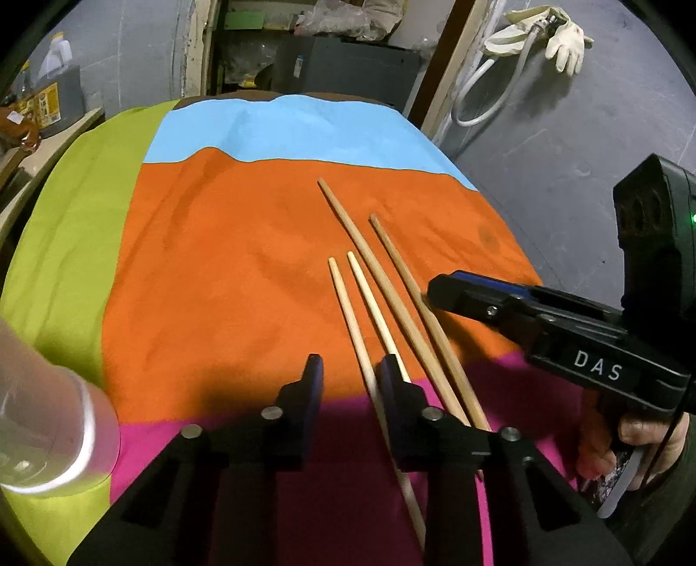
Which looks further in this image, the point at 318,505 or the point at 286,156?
the point at 286,156

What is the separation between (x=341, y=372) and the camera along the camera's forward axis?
124 millimetres

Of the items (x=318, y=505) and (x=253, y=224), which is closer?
(x=318, y=505)

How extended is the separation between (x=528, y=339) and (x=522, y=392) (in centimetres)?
7.4

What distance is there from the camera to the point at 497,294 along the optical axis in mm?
117

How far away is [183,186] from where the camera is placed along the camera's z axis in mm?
151

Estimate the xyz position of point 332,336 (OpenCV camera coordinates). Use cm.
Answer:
(-0.9, 2.1, 13.4)

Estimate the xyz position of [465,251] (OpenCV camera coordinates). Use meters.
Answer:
(0.095, -0.035, 0.202)

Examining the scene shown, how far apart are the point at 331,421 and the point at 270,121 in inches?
10.87

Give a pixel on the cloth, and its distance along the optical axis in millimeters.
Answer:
[196,261], 131 millimeters

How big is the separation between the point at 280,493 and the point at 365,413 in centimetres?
5.4

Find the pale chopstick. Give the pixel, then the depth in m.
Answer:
(353, 322), 0.138 m

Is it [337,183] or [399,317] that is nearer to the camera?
[399,317]

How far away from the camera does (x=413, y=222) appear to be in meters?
0.203

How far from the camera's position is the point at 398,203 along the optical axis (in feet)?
0.694

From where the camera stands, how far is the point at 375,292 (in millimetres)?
155

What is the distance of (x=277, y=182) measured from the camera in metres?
0.184

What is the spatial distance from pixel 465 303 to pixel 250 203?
0.483 ft

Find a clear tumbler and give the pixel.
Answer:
(48,418)

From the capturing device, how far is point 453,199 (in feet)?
0.780
